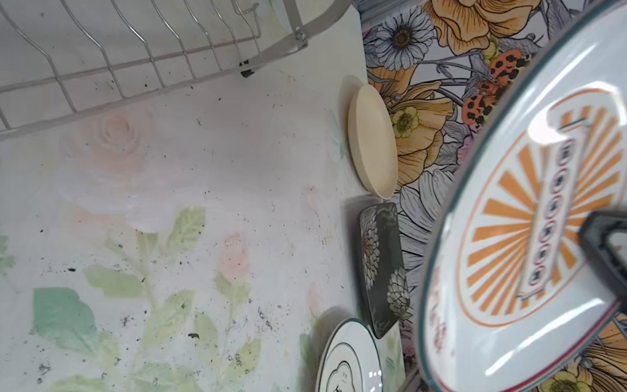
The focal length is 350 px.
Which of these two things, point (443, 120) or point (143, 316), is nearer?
point (143, 316)

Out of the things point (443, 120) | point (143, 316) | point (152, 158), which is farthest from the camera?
point (443, 120)

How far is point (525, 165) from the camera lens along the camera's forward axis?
173 millimetres

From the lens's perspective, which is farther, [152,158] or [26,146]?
[152,158]

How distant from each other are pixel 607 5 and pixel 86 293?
0.959ft

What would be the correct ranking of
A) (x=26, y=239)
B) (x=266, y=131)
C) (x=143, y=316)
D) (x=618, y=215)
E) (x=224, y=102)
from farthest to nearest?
(x=266, y=131) → (x=224, y=102) → (x=143, y=316) → (x=618, y=215) → (x=26, y=239)

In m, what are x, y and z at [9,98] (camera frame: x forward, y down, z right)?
(0.188, -0.055, -0.183)

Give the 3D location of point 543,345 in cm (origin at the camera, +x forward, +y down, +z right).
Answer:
(23.3, 8.7, 13.9)

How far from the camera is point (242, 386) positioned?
0.317 metres

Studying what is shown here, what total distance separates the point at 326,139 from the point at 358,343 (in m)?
0.287

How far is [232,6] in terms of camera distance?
394 millimetres

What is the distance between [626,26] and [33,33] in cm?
30.8

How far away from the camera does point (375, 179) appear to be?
67.0cm

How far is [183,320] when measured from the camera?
27.0 centimetres

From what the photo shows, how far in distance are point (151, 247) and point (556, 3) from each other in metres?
0.763

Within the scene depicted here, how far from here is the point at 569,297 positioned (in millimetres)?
236

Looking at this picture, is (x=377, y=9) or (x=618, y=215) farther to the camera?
(x=377, y=9)

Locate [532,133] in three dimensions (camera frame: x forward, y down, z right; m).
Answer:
(0.166, -0.024, 0.091)

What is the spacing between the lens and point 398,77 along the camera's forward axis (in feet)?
2.669

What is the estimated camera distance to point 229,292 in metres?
0.321

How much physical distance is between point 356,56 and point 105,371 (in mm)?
653

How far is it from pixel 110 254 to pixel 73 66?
0.124 m

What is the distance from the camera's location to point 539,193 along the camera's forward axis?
18.7 centimetres
